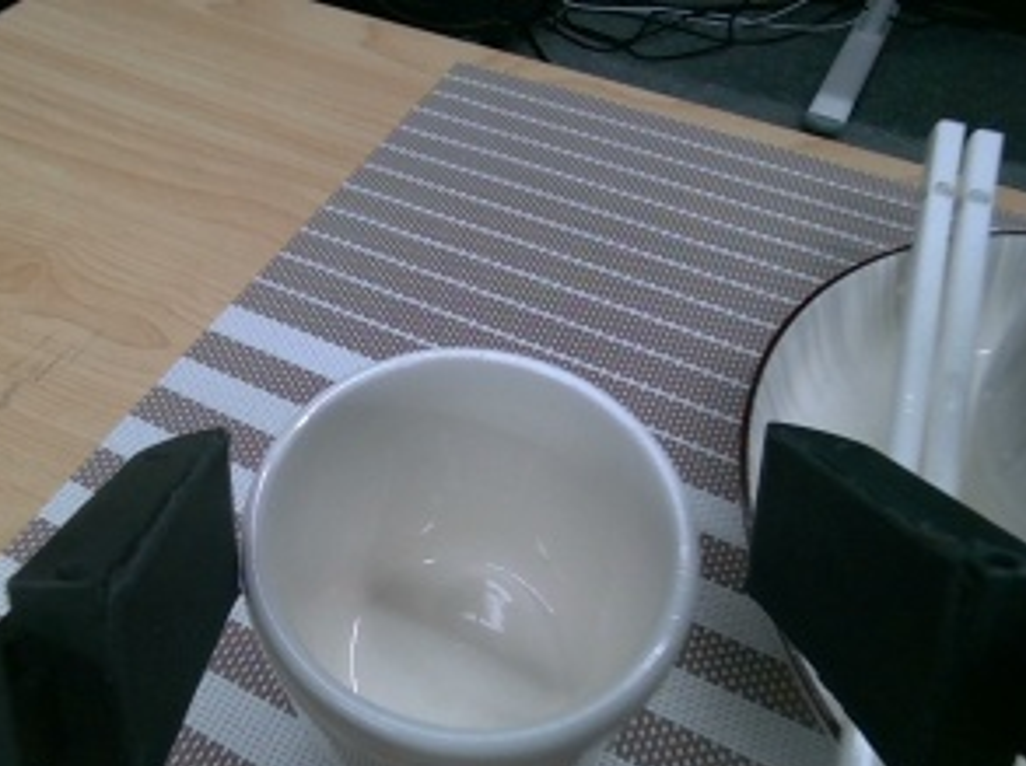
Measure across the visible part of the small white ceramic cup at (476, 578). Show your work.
Real size ≈ 6.1 cm
Endpoints: (307, 410), (619, 721)
Apparent size = √((619 - 307)² + (721 - 410)²) = 441 px
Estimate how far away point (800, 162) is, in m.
0.27
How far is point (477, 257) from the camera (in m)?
0.24
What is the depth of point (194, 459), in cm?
8.5
